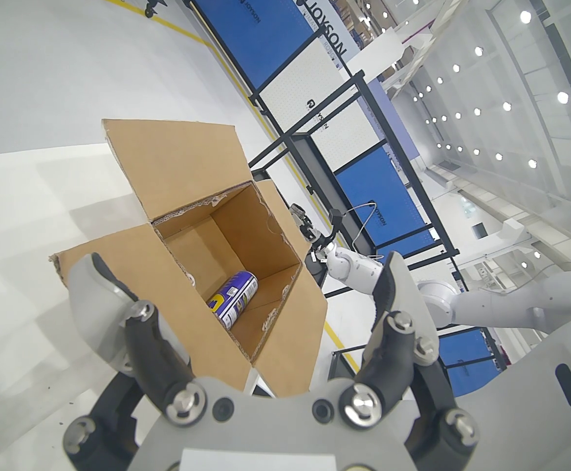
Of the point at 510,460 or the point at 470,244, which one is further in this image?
the point at 470,244

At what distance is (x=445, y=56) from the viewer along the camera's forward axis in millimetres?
4562

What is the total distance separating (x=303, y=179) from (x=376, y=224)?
1181mm

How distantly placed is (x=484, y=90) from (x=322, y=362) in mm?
5566

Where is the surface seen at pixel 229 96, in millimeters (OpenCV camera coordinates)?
(-633, -1561, 2618)

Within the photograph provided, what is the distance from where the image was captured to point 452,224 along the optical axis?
509.7 cm

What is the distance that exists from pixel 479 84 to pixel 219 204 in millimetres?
5979

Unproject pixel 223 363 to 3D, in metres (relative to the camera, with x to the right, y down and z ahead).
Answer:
(-0.072, 0.149, 0.261)

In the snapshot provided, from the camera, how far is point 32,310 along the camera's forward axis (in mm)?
252

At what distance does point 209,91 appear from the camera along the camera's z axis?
7.646 feet

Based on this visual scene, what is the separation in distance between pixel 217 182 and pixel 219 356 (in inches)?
10.99

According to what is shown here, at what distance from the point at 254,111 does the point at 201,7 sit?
1464 mm

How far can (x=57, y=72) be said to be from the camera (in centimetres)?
108.0

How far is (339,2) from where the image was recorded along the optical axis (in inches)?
136.05

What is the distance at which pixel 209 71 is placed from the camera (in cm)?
249.8

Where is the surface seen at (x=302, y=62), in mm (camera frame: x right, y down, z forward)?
(202, -2007, 2730)

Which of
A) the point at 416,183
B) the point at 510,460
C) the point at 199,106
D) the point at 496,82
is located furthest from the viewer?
the point at 496,82

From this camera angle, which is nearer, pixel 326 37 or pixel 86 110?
pixel 86 110

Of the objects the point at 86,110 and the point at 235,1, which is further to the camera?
the point at 235,1

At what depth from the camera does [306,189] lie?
10.846ft

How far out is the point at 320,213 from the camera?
3.31 meters

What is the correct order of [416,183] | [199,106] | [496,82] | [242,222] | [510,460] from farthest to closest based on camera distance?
[496,82] > [199,106] > [416,183] > [242,222] > [510,460]

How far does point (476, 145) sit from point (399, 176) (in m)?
3.87
